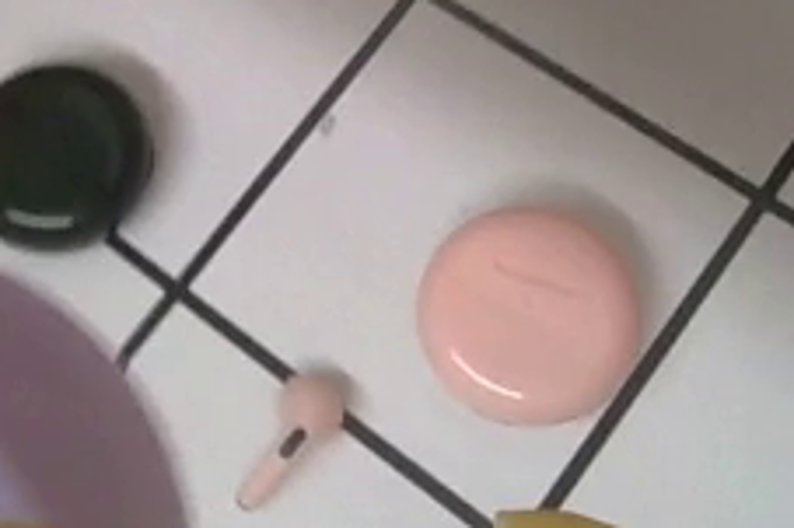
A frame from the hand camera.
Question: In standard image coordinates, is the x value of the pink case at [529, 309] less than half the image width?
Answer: no

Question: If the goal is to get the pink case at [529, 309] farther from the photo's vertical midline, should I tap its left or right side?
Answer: left

